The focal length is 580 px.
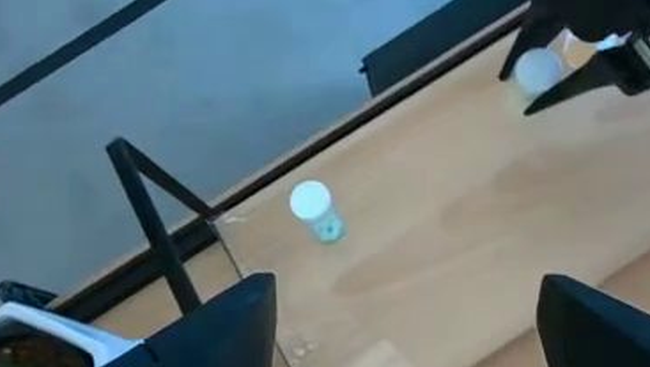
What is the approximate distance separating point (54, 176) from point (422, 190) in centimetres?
145.4

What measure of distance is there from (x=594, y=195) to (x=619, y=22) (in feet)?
0.614

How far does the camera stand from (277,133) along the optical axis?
1516 mm

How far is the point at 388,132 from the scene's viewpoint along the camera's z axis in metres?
0.451

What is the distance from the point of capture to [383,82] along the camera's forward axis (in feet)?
3.070

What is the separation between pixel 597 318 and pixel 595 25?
204 mm

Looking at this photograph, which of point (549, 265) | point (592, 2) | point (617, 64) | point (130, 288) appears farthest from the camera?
point (130, 288)

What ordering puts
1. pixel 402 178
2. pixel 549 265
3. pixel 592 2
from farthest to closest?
pixel 402 178 > pixel 549 265 > pixel 592 2

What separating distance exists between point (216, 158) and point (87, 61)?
58.7 centimetres

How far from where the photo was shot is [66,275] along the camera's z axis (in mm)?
1484

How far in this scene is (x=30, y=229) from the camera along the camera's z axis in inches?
61.88

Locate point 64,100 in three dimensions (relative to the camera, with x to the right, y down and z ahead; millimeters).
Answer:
(-765, -243, 1736)

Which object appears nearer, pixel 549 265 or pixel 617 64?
pixel 617 64

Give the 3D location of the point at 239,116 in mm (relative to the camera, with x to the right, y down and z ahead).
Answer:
(-226, -179, 1568)

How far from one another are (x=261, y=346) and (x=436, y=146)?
36.0 centimetres

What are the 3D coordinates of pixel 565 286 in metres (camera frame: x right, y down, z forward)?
(0.041, 0.017, 0.094)

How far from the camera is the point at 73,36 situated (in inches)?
72.37

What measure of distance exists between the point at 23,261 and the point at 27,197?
0.188 m

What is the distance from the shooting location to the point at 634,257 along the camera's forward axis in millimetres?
373

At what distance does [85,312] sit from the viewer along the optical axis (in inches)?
19.22

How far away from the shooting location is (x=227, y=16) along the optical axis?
68.10 inches

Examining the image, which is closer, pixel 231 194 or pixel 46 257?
pixel 231 194

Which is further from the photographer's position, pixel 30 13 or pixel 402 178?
pixel 30 13
